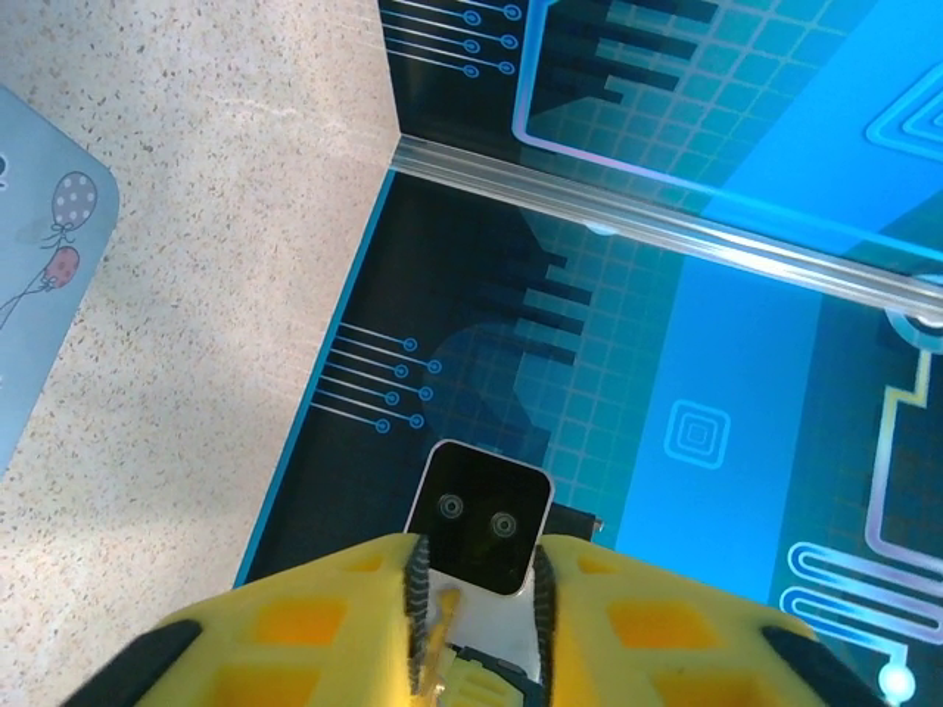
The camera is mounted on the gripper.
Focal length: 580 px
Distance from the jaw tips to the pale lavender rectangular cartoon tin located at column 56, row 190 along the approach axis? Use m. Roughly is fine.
0.09 m
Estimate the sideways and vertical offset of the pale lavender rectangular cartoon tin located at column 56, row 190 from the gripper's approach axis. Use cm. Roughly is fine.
Left 12 cm, then up 4 cm
